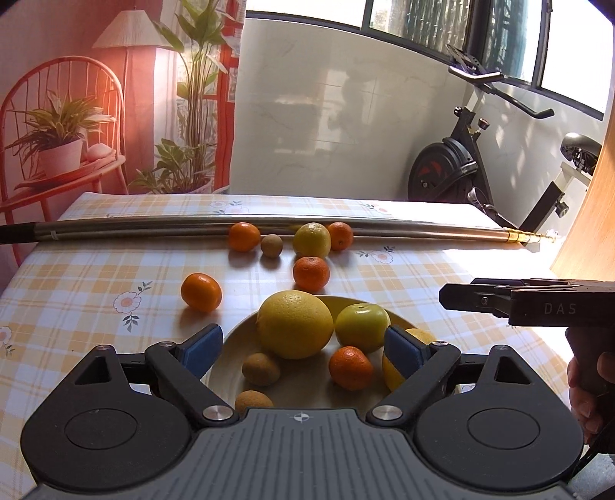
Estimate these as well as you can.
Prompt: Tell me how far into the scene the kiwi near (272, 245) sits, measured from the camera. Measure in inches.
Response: Close to 13.4 inches.

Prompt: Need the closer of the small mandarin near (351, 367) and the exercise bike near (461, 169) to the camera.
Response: The small mandarin is closer.

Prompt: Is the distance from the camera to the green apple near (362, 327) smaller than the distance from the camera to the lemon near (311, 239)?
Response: yep

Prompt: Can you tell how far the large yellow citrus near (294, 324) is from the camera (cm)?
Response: Close to 20.4 centimeters.

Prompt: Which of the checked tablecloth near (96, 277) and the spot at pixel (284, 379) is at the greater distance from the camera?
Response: The farther one is the checked tablecloth near (96, 277).

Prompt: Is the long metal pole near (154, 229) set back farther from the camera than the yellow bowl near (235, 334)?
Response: yep

